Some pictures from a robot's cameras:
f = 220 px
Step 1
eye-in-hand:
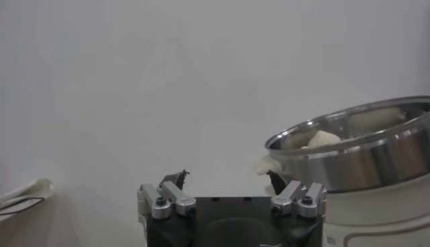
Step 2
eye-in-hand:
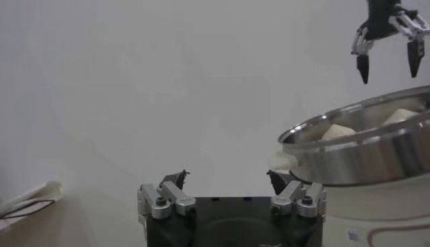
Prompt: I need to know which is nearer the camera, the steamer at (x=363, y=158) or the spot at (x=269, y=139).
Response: The steamer at (x=363, y=158).

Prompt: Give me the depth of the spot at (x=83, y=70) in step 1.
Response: Looks like 64.4 centimetres.

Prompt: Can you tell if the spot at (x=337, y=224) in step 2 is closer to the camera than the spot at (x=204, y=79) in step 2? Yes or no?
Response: yes

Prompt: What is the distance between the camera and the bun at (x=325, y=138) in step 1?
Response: The bun at (x=325, y=138) in step 1 sits about 46.7 centimetres away.

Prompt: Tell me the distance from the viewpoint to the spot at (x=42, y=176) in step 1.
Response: 63.2 centimetres.

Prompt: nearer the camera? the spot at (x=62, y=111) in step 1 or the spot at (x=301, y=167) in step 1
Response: Should be the spot at (x=301, y=167) in step 1.

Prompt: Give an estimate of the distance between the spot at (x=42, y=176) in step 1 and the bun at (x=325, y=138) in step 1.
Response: Best guess: 76.0 centimetres.

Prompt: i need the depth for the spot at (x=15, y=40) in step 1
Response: Looks like 61.0 centimetres.

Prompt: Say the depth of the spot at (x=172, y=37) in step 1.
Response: That's 67.9 centimetres.

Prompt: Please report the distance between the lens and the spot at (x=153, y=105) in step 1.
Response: I'd estimate 68.0 centimetres.

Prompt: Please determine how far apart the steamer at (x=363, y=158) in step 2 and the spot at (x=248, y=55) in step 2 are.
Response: About 48.7 centimetres, straight-line.

